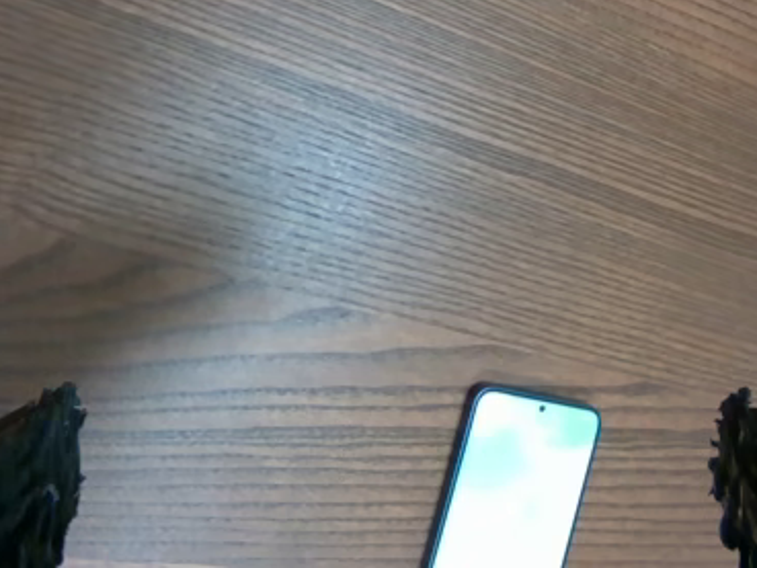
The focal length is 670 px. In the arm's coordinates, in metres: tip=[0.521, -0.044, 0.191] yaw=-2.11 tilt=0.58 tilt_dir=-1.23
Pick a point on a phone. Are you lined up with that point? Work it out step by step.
Phone: at (530, 433)
Going straight down, the gripper lands at: (219, 270)
Gap right in the image ≈ 0.146 m
Gap up in the image ≈ -0.084 m
Image right, in the arm's axes = (cos(yaw), sin(yaw)) = (cos(-2.11), sin(-2.11)) = (-0.513, -0.858)
Image up, in the arm's axes = (-sin(yaw), cos(yaw)) = (0.858, -0.513)
Move = gap right × image right + gap up × image up = 0.146 × (-0.513, -0.858) + (-0.084) × (0.858, -0.513) = (-0.147, -0.082) m
Goal = tip + move = (0.521, -0.044) + (-0.147, -0.082) = (0.374, -0.126) m
Distance to move = √((-0.147)² + (-0.082)²) = 0.168 m
Lined up (within 0.02 m)? 0.168 ≥ 0.02, so no
